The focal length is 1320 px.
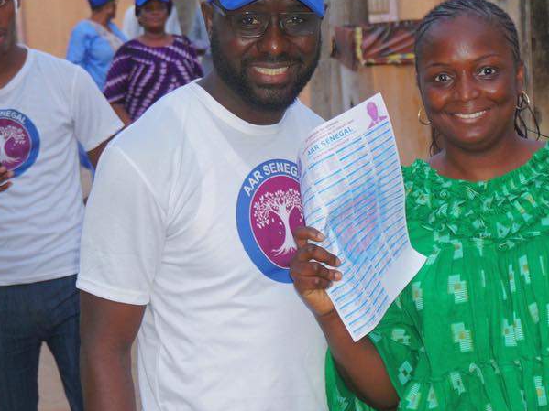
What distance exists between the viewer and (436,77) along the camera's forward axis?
255cm

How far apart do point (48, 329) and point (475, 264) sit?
7.35ft

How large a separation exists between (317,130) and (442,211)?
468 mm

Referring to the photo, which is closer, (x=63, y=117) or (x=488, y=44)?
(x=488, y=44)

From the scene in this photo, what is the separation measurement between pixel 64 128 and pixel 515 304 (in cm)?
248

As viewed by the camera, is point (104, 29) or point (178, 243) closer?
point (178, 243)

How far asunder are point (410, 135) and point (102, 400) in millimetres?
9721

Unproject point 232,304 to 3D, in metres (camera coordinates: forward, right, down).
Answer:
(2.49, -0.08, 0.19)

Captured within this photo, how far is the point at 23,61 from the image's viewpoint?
180 inches

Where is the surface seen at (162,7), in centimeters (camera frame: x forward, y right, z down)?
(841, -71, -125)

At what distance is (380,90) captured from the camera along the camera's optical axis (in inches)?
478

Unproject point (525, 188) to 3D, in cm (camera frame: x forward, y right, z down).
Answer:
(252, 48, -3)

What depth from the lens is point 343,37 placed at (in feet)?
39.8

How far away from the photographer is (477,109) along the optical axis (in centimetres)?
252

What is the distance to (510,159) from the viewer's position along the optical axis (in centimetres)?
260

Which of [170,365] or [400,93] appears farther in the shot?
[400,93]

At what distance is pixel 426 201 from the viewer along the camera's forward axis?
259 cm

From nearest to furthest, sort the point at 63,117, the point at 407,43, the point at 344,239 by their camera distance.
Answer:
the point at 344,239 < the point at 63,117 < the point at 407,43

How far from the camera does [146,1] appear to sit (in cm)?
846

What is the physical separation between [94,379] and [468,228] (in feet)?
2.50

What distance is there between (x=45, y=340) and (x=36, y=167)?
59cm

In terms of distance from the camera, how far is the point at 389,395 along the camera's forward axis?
2.52m

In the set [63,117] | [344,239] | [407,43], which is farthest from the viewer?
[407,43]
